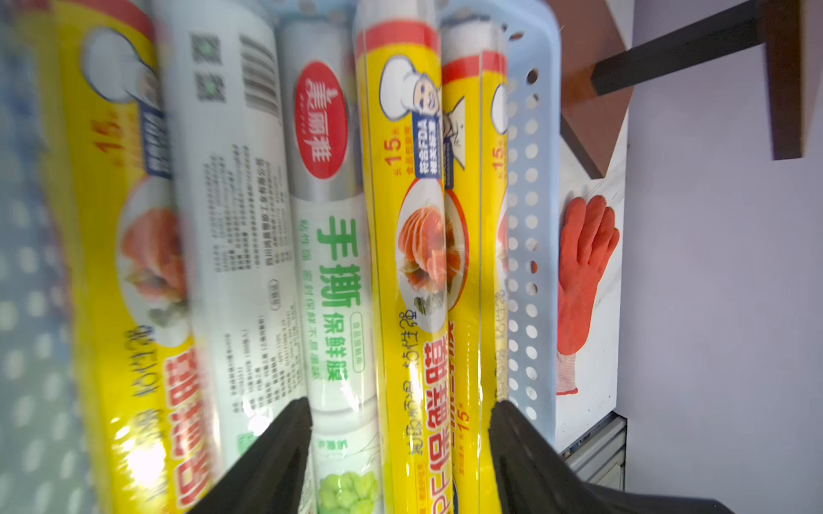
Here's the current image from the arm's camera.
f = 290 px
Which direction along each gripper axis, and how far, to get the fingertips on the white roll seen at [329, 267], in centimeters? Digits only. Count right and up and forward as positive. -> (-3.9, 1.4, 6.8)
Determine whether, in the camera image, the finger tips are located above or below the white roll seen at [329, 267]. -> below
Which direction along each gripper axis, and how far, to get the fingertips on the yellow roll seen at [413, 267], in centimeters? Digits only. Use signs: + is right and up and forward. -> (0.4, 2.0, 5.8)
